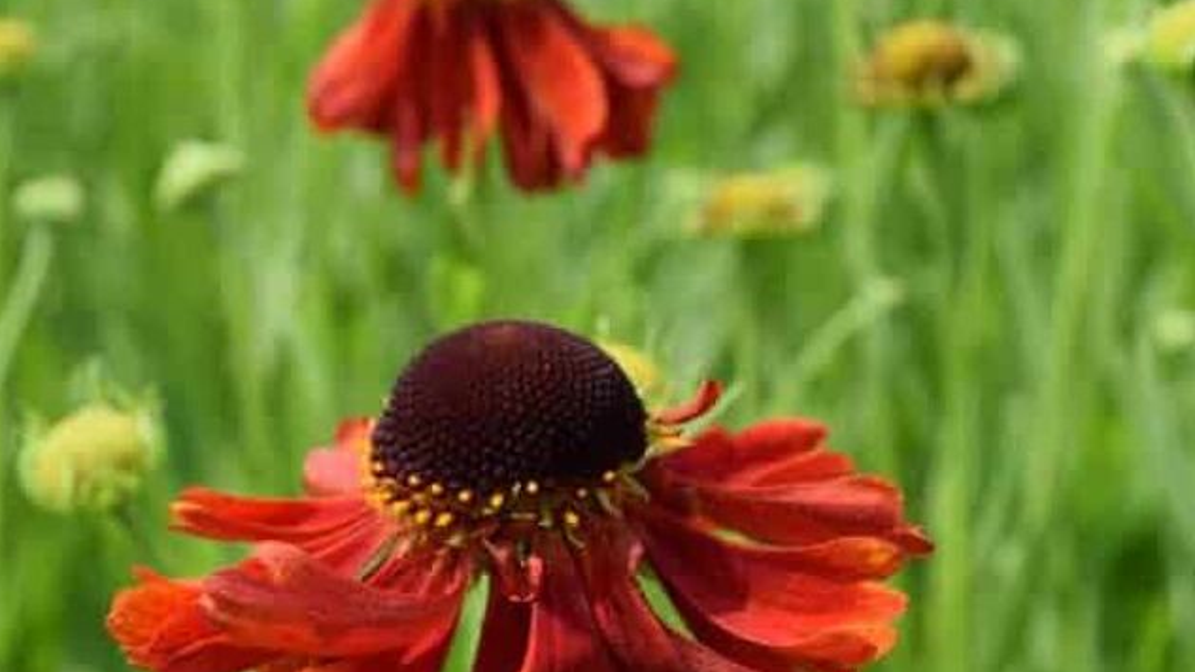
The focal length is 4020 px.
Edge to edge, the flower disc florets at x=504, y=429 spans 2 centimeters.
